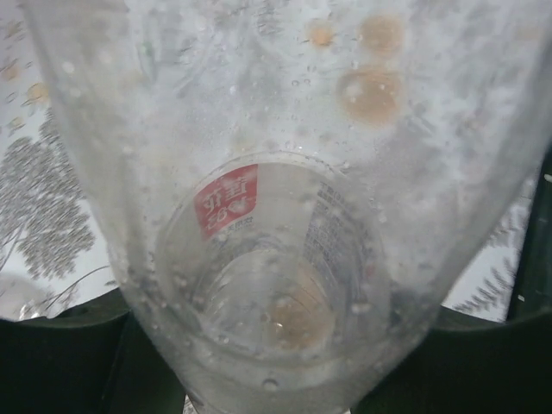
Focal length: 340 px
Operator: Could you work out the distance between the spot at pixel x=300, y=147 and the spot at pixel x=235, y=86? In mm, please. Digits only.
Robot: 59
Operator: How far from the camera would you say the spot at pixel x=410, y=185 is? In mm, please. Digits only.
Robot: 207
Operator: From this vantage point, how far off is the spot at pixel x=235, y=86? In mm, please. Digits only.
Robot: 220
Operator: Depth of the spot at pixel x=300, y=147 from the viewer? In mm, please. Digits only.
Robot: 213
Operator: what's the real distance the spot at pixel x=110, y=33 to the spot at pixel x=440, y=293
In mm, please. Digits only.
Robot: 271
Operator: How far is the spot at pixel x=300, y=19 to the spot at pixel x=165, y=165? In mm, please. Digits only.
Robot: 132
